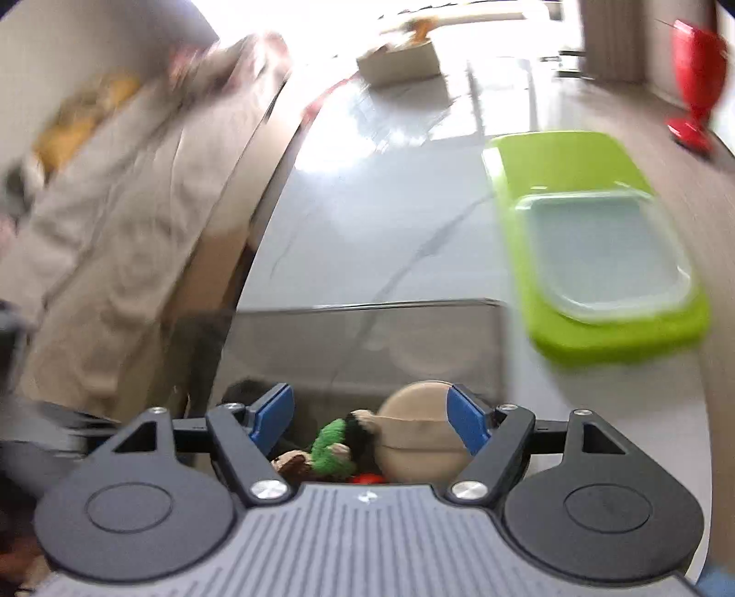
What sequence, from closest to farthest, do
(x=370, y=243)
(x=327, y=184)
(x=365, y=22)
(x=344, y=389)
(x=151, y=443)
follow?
(x=151, y=443), (x=344, y=389), (x=370, y=243), (x=327, y=184), (x=365, y=22)

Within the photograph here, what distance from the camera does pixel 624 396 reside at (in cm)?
26.4

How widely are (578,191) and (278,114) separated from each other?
141.4cm

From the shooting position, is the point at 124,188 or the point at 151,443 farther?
the point at 124,188

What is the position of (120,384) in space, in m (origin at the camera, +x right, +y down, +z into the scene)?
(-0.612, 0.179, 0.658)

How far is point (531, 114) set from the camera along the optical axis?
0.527 meters

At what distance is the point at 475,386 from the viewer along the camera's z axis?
0.327 metres

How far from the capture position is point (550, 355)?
0.310 metres

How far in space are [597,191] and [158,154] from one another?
1.410 m

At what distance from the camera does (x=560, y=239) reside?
1.152 ft

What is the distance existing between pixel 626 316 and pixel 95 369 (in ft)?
3.184

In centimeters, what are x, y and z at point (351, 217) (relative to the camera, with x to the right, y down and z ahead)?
(-3.0, -14.4, 51.4)

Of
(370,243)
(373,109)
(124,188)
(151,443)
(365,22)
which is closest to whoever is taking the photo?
(151,443)

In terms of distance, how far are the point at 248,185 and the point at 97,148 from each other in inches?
30.39

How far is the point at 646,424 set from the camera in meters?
0.240

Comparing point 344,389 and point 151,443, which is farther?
point 344,389

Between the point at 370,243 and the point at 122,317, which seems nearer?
the point at 370,243

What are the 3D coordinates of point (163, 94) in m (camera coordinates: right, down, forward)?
(-1.099, -1.151, 1.295)

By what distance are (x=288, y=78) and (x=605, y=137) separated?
1.533 m

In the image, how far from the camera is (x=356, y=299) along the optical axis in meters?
0.429

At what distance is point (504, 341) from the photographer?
13.36 inches

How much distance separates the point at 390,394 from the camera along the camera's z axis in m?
0.348

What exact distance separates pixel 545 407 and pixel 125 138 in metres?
1.785
